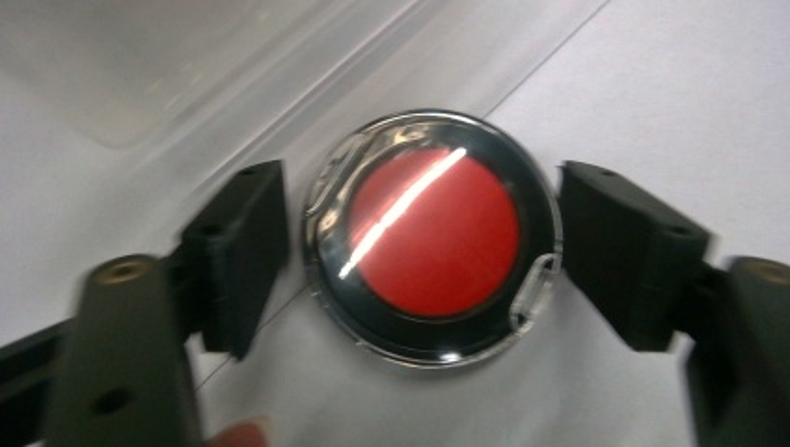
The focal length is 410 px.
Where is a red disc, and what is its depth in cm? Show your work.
Pixel: (435, 220)
Endpoints: (351, 219), (517, 243)
Size in pixels = sqrt((517 - 351)**2 + (243 - 219)**2) = 168 px
Physical size ~ 4.0 cm
Distance from the camera = focal length * physical size / size in pixels = 410 * 4.0 / 168 = 9.8 cm
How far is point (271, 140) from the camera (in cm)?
10.8
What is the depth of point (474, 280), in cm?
9.5
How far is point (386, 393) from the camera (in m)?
0.096
